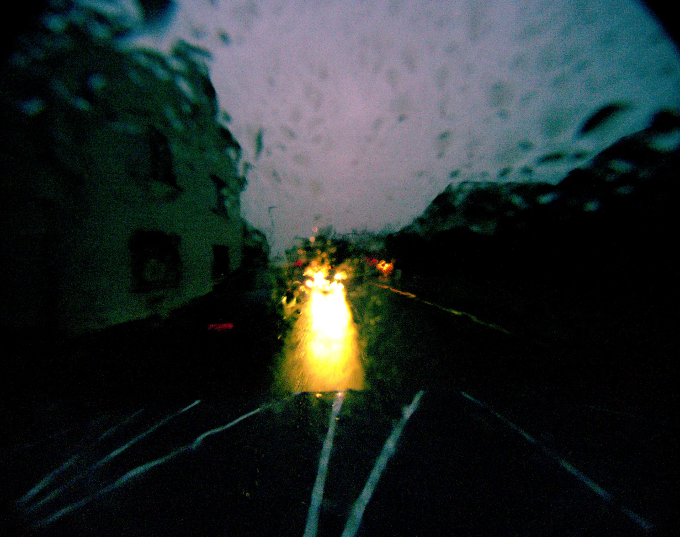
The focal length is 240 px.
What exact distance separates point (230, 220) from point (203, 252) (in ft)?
9.97

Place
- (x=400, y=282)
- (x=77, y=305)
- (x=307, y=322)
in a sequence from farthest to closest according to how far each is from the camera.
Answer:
(x=400, y=282) > (x=307, y=322) > (x=77, y=305)

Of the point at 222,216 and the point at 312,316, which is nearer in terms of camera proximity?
the point at 312,316

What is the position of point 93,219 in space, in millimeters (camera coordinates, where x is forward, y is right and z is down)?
(4640, -4824, -995)

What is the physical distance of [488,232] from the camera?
27.0 ft

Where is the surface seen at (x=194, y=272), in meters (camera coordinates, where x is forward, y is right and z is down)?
(7.99, -4.91, 0.04)

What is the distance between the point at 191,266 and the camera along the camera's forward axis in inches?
309

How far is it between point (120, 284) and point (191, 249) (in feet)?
9.13

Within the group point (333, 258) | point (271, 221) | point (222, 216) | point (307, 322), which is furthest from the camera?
point (333, 258)

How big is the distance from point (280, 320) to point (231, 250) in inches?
273

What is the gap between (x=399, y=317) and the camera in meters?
8.04

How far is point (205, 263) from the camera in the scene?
8664mm

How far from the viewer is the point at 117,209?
16.9ft

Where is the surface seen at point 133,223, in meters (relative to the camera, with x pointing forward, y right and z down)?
(5.58, -4.85, -1.12)

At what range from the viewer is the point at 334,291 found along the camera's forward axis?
17468 mm

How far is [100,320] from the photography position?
4.75 metres

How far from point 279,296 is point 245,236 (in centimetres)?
2936

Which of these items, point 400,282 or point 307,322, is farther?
point 400,282

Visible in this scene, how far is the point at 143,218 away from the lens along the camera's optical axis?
19.2 ft

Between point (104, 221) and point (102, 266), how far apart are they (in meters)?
0.92

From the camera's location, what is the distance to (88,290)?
4542 mm

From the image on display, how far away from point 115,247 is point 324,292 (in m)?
13.2

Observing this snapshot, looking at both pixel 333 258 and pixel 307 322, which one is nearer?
pixel 307 322
